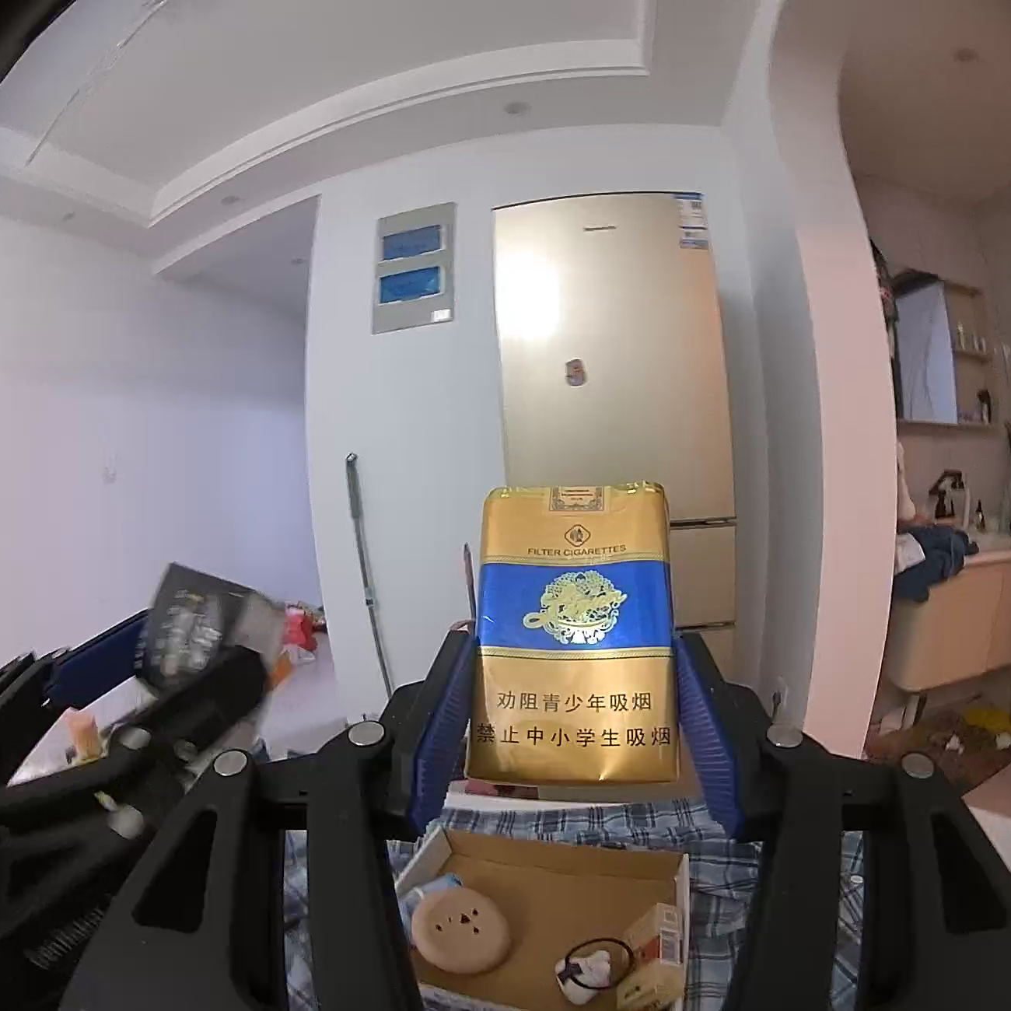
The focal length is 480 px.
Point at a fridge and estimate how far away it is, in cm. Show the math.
Location: (607, 292)
Edge pixels: (504, 445), (730, 431)
Size in pixels = √((730 - 504)² + (445 - 431)²) = 226 px
Physical size ≈ 51.5 cm
Depth = focal length · physical size / size in pixels = 480 · 51.5 / 226 = 109.4 cm
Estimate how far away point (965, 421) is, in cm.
135.9
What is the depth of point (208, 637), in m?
0.101
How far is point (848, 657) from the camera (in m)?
1.136
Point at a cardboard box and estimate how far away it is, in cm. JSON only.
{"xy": [560, 897], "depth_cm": 33.7}
